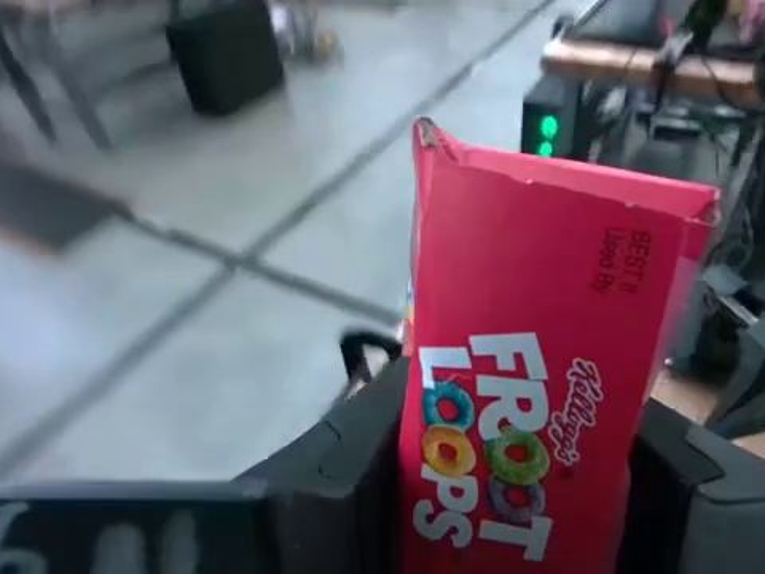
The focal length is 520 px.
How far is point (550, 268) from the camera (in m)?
0.063
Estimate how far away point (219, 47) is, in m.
2.912
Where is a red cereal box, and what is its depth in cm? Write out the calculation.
Location: (561, 241)
Opposite edges: (410, 346), (657, 358)
Size in the image = sqrt((657 - 410)^2 + (358 - 346)^2) = 247 px
Real size ≈ 3.1 cm
Depth = focal length * real size / size in the image = 520 * 3.1 / 247 = 6.5 cm
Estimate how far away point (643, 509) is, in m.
0.070
